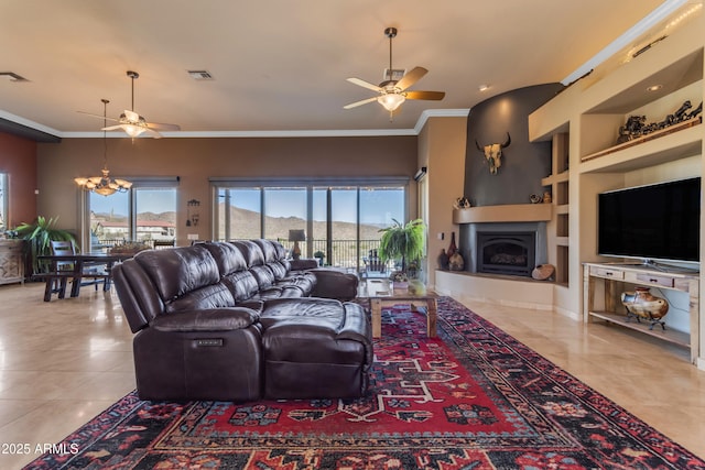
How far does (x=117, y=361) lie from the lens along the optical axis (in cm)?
288

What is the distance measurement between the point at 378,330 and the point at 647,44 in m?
3.79

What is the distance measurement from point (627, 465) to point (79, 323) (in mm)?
5133

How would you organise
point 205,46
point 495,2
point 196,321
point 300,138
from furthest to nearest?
1. point 300,138
2. point 205,46
3. point 495,2
4. point 196,321

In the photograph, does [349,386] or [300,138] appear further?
[300,138]

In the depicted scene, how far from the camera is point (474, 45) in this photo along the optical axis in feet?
13.4

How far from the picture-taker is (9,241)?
663 cm

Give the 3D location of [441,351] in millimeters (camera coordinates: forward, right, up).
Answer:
(3111, 804, -1059)

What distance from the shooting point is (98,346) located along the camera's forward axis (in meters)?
3.24

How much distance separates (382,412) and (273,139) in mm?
6654

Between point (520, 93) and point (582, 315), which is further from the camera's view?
point (520, 93)

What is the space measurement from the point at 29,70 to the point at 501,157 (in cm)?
696

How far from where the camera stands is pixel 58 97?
223 inches

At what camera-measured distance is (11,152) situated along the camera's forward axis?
7117mm

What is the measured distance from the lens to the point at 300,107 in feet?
19.9

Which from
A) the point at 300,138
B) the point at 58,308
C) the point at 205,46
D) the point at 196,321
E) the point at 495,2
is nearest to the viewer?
the point at 196,321

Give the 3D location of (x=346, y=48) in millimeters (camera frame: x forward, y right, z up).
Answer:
(4113, -73, 2232)

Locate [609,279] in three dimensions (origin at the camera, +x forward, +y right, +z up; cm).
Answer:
(376, 282, -48)

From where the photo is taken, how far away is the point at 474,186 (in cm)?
599

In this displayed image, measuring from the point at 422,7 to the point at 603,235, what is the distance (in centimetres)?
326

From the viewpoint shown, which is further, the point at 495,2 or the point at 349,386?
the point at 495,2

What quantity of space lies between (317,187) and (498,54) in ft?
14.4

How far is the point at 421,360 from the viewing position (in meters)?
2.90
